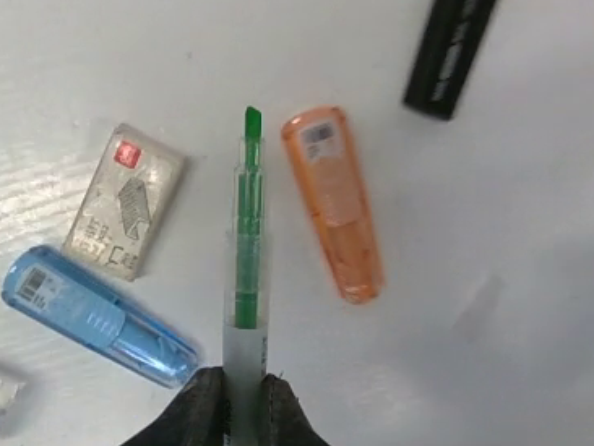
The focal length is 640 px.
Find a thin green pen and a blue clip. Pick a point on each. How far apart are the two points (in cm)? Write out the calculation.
Thin green pen: at (250, 247), depth ~ 13.4 cm
Blue clip: at (103, 317), depth ~ 25.8 cm
Offset across the image ~ 6.5 cm
Depth offset = 25.8 - 13.4 = 12.4 cm
Total distance = sqrt(offset across the image**2 + depth offset**2) = sqrt(6.5**2 + 12.4**2) = 14.0 cm
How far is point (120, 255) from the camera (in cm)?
25.1
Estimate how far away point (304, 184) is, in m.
0.265
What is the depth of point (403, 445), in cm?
30.6
